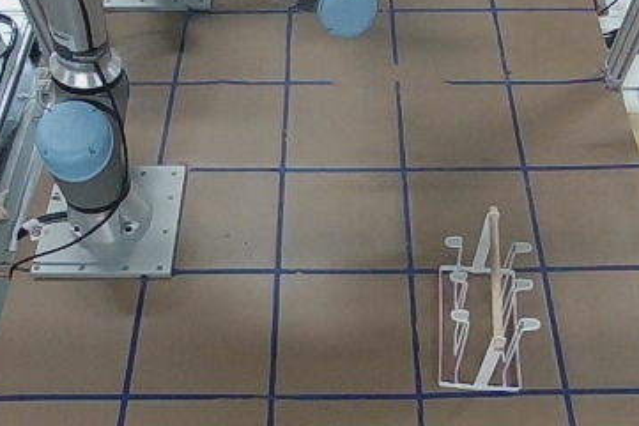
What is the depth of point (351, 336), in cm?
111.6
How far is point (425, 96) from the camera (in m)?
1.402
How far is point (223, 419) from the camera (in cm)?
104.4
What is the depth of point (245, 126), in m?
1.356
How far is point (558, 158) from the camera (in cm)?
130.6
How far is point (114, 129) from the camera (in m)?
1.058
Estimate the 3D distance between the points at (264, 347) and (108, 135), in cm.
42.5
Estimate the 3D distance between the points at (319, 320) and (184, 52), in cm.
75.3
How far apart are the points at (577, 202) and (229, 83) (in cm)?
76.6
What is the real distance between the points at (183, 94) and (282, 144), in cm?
25.8
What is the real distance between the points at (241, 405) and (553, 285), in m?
0.581
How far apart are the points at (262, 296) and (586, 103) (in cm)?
80.7
